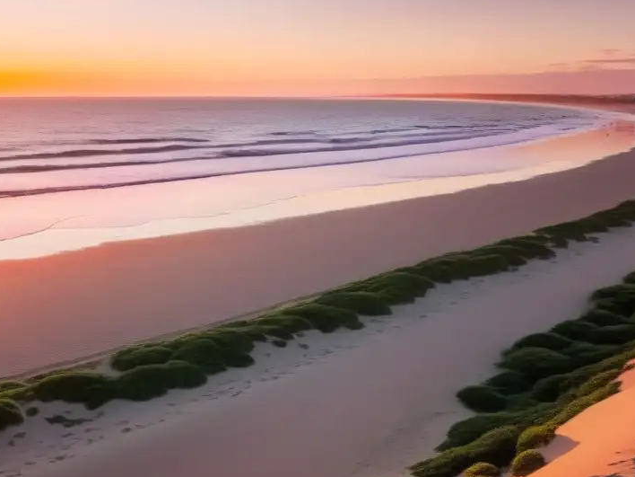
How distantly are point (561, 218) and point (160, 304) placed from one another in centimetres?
1745

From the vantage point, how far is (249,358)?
1396 centimetres

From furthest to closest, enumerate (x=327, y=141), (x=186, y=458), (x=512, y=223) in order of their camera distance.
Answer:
1. (x=327, y=141)
2. (x=512, y=223)
3. (x=186, y=458)

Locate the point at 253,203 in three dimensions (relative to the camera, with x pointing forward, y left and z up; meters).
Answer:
(32.50, 3.01, 1.64)

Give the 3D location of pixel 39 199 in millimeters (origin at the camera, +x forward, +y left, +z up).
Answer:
(33436, 13595, 1883)

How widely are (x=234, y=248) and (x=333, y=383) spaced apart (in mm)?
10362

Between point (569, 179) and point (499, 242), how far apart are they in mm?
18758

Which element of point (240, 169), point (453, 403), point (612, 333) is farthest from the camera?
point (240, 169)

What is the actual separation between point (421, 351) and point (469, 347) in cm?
107

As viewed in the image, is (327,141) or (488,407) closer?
(488,407)

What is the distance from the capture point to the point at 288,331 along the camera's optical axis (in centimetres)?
1515

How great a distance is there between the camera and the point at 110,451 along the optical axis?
1060 centimetres

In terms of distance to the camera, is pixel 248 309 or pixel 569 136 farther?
pixel 569 136

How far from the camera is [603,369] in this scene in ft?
42.5

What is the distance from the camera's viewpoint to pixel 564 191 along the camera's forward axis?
115 ft

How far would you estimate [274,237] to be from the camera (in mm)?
24436

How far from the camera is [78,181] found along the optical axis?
40678 millimetres

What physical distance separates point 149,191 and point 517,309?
24.3 meters

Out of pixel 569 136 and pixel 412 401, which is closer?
pixel 412 401

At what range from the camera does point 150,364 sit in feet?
43.0

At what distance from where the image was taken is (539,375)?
13.4m

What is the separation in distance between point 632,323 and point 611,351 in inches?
78.6

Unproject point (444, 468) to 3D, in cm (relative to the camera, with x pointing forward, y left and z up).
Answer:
(967, -171, -311)
